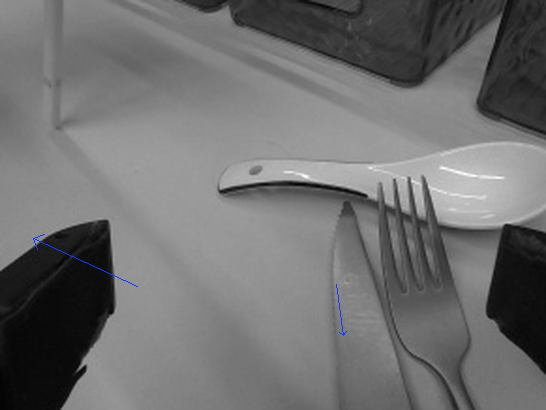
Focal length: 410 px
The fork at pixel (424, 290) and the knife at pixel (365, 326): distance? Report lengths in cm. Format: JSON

{"result_cm": 2.5}

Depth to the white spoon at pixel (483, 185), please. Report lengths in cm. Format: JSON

{"result_cm": 16.2}

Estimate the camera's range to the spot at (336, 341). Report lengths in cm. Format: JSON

{"result_cm": 13.9}

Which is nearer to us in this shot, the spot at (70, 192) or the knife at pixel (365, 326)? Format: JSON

{"result": "knife at pixel (365, 326)"}

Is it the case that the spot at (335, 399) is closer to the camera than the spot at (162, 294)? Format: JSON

{"result": true}

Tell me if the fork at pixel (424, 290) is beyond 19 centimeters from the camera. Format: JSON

{"result": false}

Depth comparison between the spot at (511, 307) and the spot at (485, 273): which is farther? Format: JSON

{"result": "spot at (485, 273)"}

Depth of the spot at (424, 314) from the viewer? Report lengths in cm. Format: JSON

{"result_cm": 14.0}

